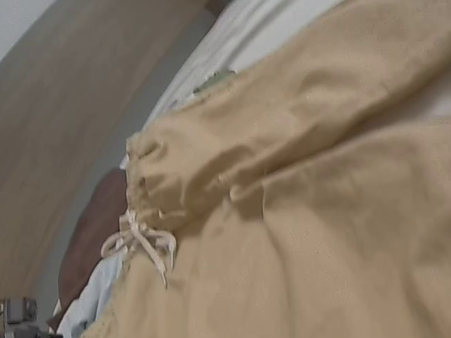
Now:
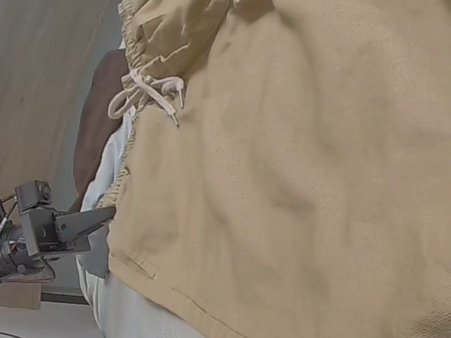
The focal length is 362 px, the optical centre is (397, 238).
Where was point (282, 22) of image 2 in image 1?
[270, 241]
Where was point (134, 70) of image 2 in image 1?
[132, 212]
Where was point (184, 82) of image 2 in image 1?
[176, 242]
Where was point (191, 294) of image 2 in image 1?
out of view
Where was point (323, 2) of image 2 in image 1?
[306, 244]
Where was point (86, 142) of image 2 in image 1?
[76, 253]
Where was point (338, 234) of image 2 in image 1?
out of view
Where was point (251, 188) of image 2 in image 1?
out of view
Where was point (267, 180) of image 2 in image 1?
out of view
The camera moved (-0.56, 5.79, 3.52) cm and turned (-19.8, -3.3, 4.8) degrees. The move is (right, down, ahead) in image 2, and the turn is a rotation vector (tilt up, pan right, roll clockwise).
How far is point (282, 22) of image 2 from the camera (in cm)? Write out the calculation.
Same point in image 1: (270, 241)
Lens distortion: too large to triangulate
Depth by eye ≈ 20.2 cm
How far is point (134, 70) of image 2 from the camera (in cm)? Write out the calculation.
Same point in image 1: (132, 212)
Lens distortion: too large to triangulate
Depth by eye ≈ 33.3 cm
